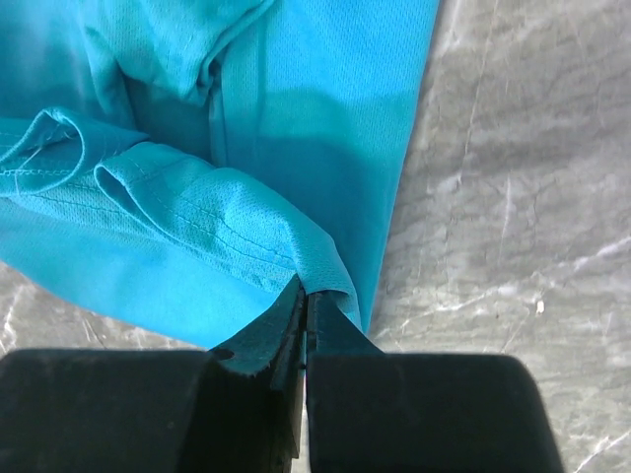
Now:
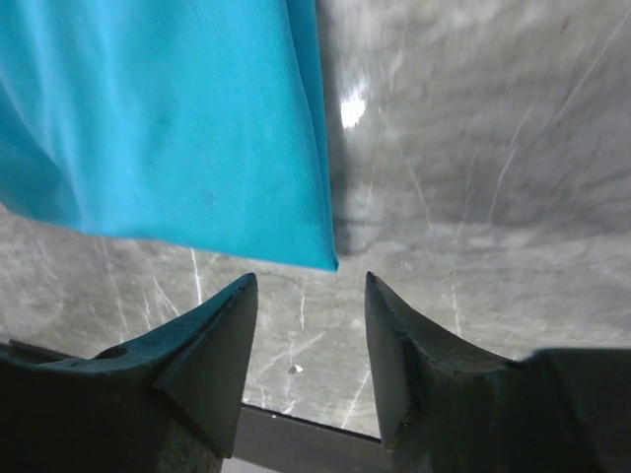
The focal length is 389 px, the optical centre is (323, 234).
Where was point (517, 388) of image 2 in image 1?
on the gripper
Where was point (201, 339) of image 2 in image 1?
on the gripper
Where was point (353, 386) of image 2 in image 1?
out of view
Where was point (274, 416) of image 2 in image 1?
out of view
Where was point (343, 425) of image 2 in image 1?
out of view
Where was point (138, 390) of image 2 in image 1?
on the gripper
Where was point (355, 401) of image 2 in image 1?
out of view
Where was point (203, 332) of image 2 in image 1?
on the gripper
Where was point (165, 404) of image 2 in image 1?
on the gripper
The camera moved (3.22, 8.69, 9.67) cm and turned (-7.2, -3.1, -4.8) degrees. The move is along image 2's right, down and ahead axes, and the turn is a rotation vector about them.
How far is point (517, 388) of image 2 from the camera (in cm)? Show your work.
In image 1: it moves with the camera, so can't triangulate
Depth by eye ≈ 3.7 cm
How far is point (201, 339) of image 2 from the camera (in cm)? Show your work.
In image 1: it moves with the camera, so can't triangulate
Depth by eye ≈ 8.4 cm
